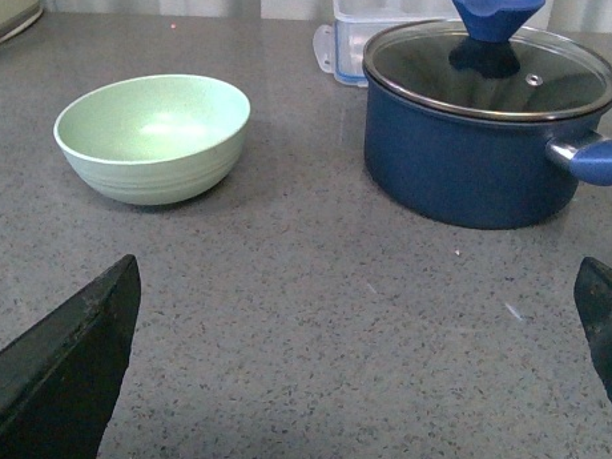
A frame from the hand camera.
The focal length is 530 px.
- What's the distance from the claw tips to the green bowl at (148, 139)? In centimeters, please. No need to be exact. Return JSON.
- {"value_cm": 34}
